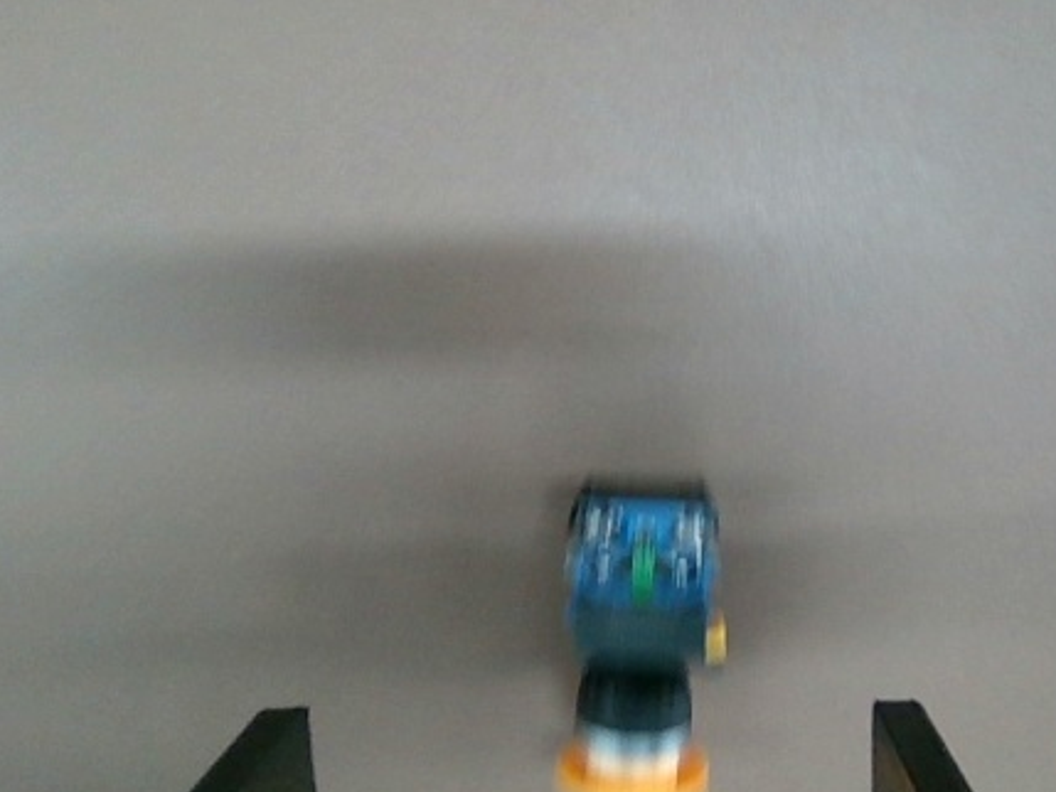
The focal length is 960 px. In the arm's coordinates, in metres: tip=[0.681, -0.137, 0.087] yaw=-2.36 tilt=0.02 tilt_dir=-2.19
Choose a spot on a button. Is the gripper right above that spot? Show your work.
Button: pixel (633, 670)
Going straight down, the gripper lands at: (603, 598)
Error right in the image ≈ 0.006 m
Error up in the image ≈ -0.020 m
Image right, in the arm's axes = (cos(yaw), sin(yaw)) = (cos(-2.36), sin(-2.36)) = (-0.710, -0.704)
Image up, in the arm's axes = (-sin(yaw), cos(yaw)) = (0.704, -0.710)
Move = error right × image right + error up × image up = 0.006 × (-0.710, -0.704) + (-0.020) × (0.704, -0.710) = (-0.018, 0.010) m
Target = tip + move = (0.681, -0.137) + (-0.018, 0.010) = (0.663, -0.127) m
Distance to move = √((-0.018)² + 0.010²) = 0.021 m
Lined up (within 0.02 m)? 0.021 ≥ 0.02, so no
